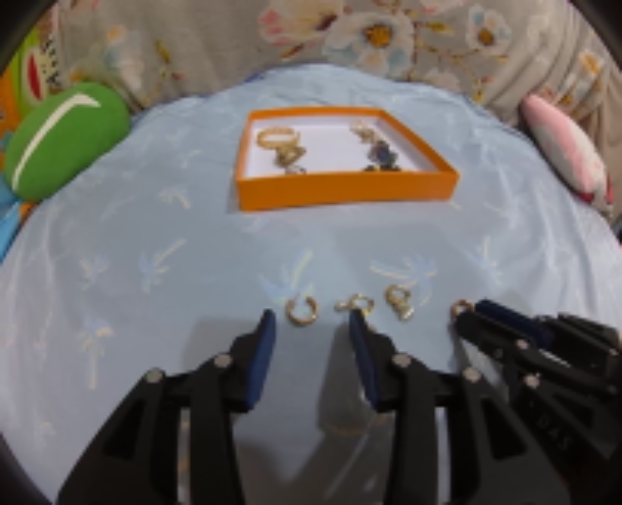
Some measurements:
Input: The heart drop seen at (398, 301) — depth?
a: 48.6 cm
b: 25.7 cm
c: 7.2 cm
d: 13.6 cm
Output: d
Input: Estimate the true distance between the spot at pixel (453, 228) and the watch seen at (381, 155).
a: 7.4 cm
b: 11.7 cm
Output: b
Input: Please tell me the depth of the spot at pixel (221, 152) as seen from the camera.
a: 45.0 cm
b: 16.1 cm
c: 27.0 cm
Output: c
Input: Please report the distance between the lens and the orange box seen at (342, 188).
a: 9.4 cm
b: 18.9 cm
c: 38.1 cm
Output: b
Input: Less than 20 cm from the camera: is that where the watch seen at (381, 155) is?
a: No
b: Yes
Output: a
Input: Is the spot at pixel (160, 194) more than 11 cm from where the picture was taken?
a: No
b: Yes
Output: b
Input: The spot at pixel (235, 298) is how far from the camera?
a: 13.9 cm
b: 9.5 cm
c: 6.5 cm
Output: a
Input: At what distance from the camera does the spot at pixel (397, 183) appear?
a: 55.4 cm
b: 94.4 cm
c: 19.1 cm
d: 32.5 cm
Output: c
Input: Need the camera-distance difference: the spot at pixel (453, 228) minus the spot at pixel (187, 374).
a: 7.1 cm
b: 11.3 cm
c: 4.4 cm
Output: b
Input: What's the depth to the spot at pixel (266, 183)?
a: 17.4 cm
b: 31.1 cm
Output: a
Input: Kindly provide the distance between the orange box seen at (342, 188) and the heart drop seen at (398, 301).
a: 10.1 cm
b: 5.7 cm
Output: a
